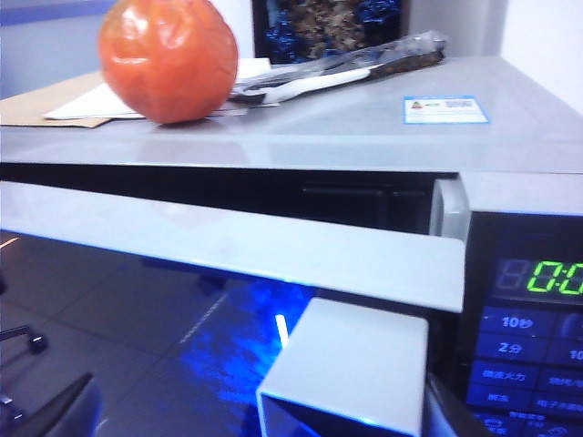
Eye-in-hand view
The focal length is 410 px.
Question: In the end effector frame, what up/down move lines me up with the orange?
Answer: Offset is 3.8 centimeters up.

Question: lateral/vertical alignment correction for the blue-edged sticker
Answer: You'd go 10.1 centimeters to the right and 0.1 centimeters up.

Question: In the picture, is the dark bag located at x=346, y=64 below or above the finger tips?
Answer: The dark bag located at x=346, y=64 appears above the finger tips in the picture.

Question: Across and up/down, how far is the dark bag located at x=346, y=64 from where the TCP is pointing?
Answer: You'd go 4.5 centimeters to the right and 0.8 centimeters up.

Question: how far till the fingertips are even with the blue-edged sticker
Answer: Close to 20.5 centimeters.

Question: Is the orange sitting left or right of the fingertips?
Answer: From what I can see, left.

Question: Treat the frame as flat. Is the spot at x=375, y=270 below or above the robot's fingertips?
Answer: The spot at x=375, y=270 appears above the robot's fingertips in the frame.

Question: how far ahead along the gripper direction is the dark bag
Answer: 30.7 centimeters more.

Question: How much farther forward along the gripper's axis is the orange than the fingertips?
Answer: Something like 16.5 centimeters.

